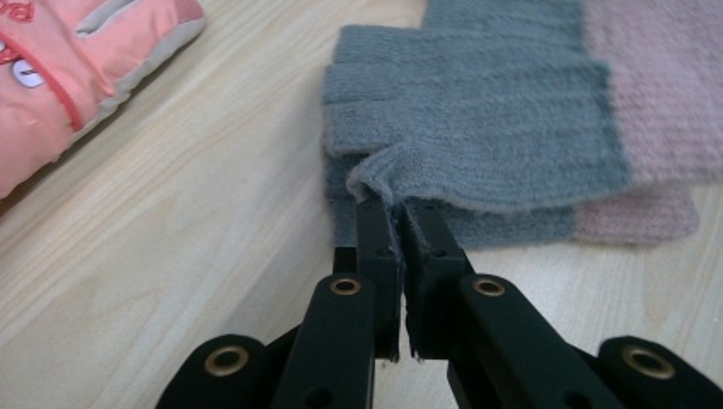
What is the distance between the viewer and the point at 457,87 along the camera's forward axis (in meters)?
0.137

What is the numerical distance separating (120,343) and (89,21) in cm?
12.5

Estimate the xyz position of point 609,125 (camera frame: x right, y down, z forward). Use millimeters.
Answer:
(89, -29, 132)

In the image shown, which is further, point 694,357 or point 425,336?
point 694,357

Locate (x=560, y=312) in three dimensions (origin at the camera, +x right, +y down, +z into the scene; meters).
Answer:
(0.080, 0.044, 0.149)

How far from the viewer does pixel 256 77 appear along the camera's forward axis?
0.179m

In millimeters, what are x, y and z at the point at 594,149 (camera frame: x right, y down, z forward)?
(83, -20, 131)

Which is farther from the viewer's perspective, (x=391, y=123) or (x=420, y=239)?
(x=391, y=123)

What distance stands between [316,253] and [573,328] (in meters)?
0.107

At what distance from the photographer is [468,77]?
0.137m

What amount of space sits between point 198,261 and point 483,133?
0.115 m

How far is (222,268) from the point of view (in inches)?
5.56

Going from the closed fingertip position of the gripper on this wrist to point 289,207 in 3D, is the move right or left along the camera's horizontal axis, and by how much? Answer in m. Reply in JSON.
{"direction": "left", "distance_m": 0.040}

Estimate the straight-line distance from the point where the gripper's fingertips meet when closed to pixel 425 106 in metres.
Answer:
0.051

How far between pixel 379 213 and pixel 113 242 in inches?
4.30

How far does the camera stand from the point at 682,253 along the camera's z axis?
166 mm

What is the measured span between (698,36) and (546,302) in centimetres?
11.5

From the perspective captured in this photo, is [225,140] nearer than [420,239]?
No

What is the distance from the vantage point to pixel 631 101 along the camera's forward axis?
13.2 cm

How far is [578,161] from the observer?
0.131 metres

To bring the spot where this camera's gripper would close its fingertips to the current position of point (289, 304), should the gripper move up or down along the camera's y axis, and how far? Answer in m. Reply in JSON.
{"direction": "down", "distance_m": 0.030}

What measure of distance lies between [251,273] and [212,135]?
0.065 metres

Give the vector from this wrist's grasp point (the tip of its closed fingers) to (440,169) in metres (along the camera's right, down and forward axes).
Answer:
(0.016, -0.019, 0.006)

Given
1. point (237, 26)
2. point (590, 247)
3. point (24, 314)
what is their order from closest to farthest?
point (24, 314), point (590, 247), point (237, 26)

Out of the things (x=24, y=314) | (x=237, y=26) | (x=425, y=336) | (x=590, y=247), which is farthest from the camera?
(x=237, y=26)

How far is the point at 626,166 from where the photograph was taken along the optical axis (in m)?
0.128

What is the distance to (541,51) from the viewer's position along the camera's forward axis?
0.437ft
